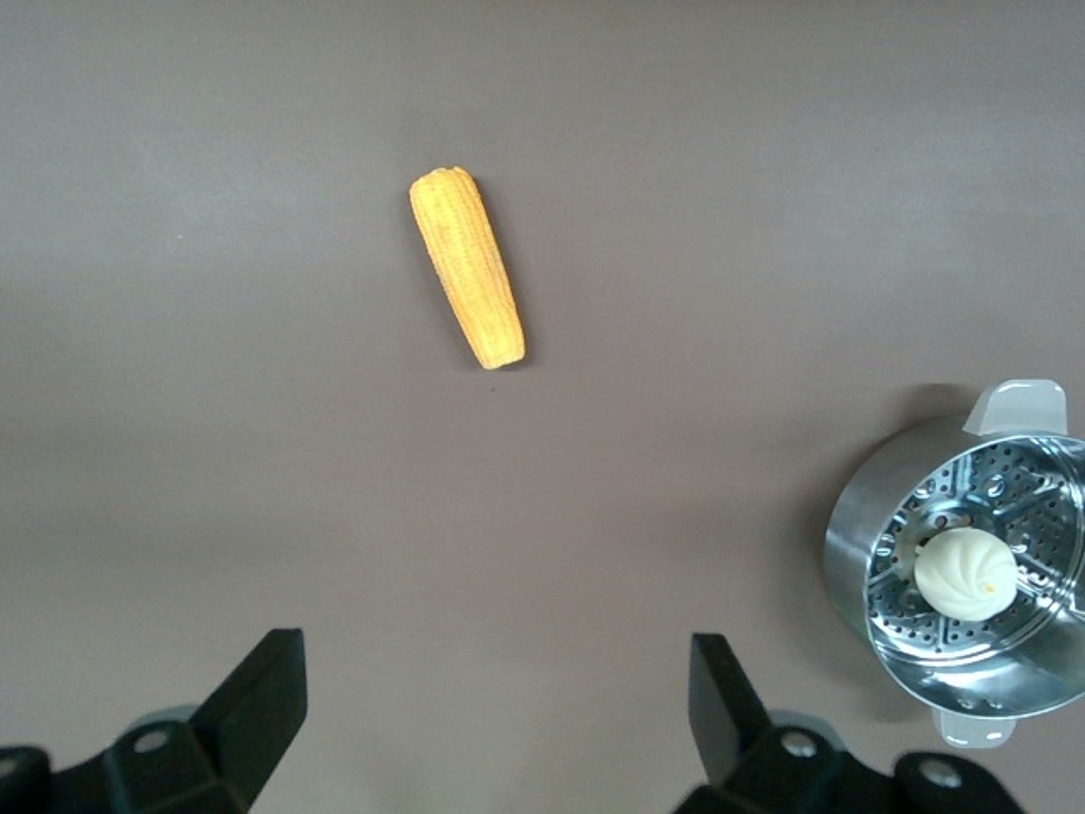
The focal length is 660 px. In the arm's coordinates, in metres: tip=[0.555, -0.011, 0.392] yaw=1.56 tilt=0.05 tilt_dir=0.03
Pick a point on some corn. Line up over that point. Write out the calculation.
Corn: pixel (446, 202)
Going straight down, the gripper lands at: (528, 404)
Gap right in the image ~ -0.056 m
Gap up in the image ~ 0.157 m
Image right, in the arm's axes = (cos(yaw), sin(yaw)) = (cos(1.56), sin(1.56)) = (0.011, 1.000)
Image up, in the arm's axes = (-sin(yaw), cos(yaw)) = (-1.000, 0.011)
Move = gap right * image right + gap up * image up = -0.056 * (0.011, 1.000) + 0.157 * (-1.000, 0.011) = (-0.158, -0.054) m
Goal = tip + move = (0.555, -0.011) + (-0.158, -0.054) = (0.397, -0.065) m
Distance to move = sqrt((-0.158)**2 + (-0.054)**2) = 0.167 m
Lined up before moving (within 0.02 m)? 0.167 >= 0.02, so no
